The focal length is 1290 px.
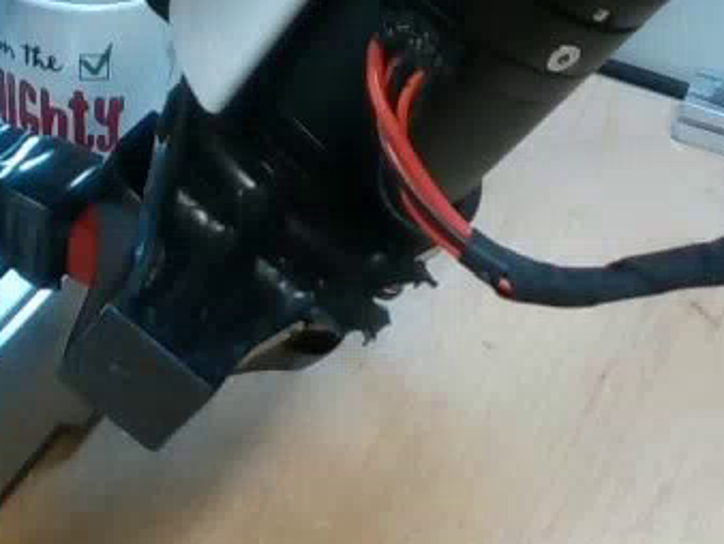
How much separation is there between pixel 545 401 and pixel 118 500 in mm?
160

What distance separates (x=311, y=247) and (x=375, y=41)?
0.042m

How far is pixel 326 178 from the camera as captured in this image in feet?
0.801

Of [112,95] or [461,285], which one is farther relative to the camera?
[461,285]

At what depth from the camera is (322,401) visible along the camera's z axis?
461mm

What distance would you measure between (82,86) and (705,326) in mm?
258

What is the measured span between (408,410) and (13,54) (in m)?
0.193

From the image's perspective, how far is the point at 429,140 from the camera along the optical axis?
23.4 cm

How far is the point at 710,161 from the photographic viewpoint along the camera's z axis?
61.1 cm

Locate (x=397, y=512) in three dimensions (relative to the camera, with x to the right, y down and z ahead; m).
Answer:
(0.012, 0.080, 0.426)

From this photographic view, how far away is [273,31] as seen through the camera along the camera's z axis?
0.737 ft

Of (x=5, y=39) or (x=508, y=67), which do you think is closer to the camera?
(x=508, y=67)

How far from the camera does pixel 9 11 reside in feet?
1.522

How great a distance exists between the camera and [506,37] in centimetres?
21.8

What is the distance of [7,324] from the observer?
38.7 cm

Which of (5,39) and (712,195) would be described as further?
(712,195)

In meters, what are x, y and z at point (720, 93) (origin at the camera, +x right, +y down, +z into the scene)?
(0.164, -0.082, 0.611)

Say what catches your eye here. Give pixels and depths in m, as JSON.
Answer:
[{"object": "wooden table", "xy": [465, 500], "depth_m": 0.435}, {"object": "mug", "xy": [58, 7], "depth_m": 0.457}]
